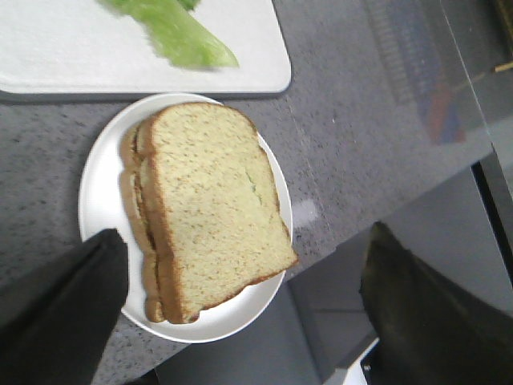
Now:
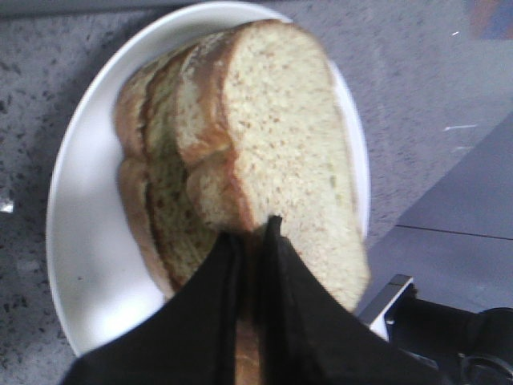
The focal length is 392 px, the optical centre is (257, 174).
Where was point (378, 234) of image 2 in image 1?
[319, 254]
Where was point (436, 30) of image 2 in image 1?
[350, 120]
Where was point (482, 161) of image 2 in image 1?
[455, 241]
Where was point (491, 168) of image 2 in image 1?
[465, 246]
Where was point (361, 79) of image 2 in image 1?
[291, 147]
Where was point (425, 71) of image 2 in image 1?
[344, 146]
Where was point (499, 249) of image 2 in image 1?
hidden
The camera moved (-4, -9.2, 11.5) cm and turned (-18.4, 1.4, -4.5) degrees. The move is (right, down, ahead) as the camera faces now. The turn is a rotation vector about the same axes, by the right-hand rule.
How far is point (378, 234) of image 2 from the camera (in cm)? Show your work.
Match in image 1: (319, 254)
Lens distortion: small
Without the rotation = (319, 254) rotated by (18.4, -1.4, 4.5) degrees = (307, 131)
Disparity in y = 131 - 234 = -103 px
Pixels from centre = 131 - 174 = -43 px
Depth = (focal length * move down - pixels from centre * move ahead) / disparity = (392 * (-9.2) - (-43) * 11.5) / (-103) = (-3606.4 - (-494.5)) / (-103) = -3111.9 / (-103) = 30.2 cm
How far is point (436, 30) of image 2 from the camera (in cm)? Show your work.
Match in image 1: (350, 120)
Lens distortion: small
Without the rotation = (350, 120) rotated by (18.4, -1.4, 4.5) degrees = (358, -10)
Disparity in x = 358 - 436 = -78 px
Pixels from centre = 358 - 257 = 101 px
Depth = (focal length * move right - pixels from centre * move ahead) / disparity = (392 * (-4) - 101 * 11.5) / (-78) = (-1568 - 1161.5) / (-78) = -2729.5 / (-78) = 35.0 cm
